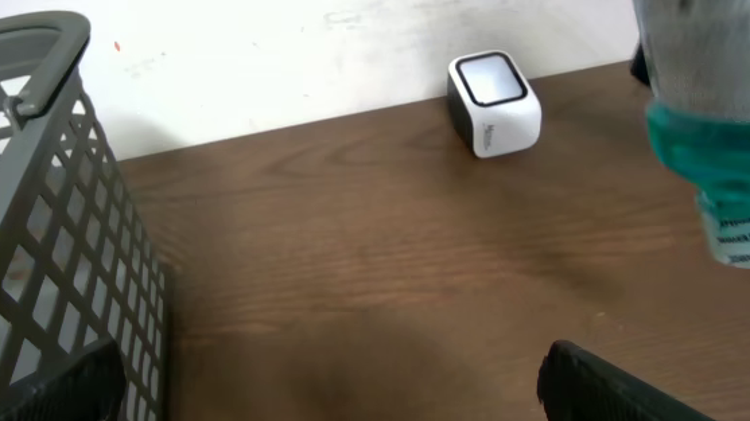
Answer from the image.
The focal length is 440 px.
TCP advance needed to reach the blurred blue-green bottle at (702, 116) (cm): 9
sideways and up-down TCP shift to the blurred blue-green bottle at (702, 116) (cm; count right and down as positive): +14, -3
